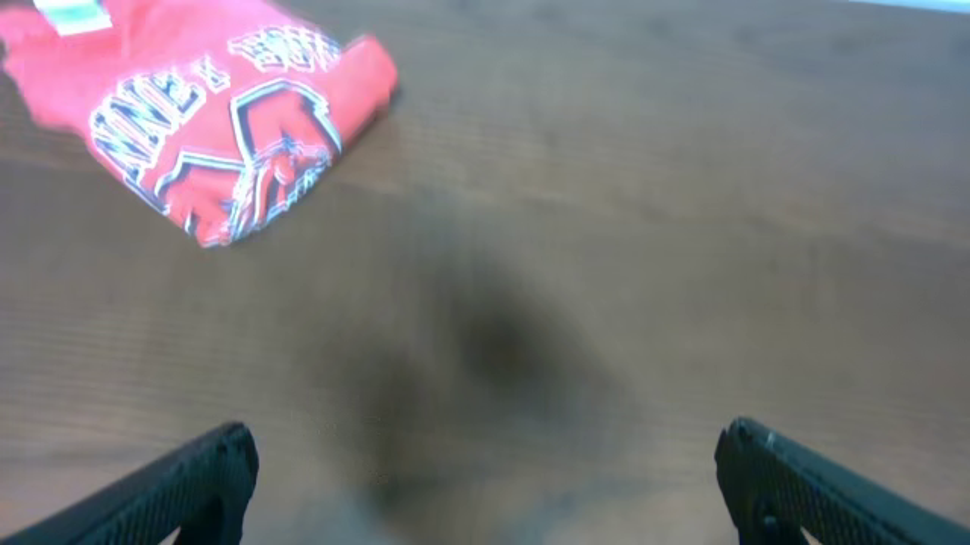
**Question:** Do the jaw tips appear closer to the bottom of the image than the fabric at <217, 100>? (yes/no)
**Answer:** Yes.

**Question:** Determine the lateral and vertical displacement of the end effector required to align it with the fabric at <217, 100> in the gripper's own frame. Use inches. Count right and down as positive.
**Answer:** -6.9, -1.3

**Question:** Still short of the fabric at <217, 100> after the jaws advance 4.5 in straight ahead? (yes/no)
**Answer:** Yes.

